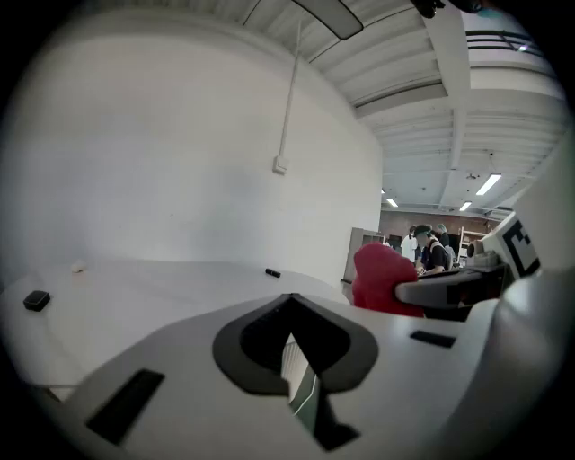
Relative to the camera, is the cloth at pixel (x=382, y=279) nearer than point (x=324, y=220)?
yes

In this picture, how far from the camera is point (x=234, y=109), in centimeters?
The depth is 55.0 centimeters.

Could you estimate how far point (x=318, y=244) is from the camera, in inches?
It's roughly 41.3 inches from the lens.

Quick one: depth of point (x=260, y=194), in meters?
About 0.717 meters.

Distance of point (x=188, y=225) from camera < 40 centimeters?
no

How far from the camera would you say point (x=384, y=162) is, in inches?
Estimated at 87.1 inches.

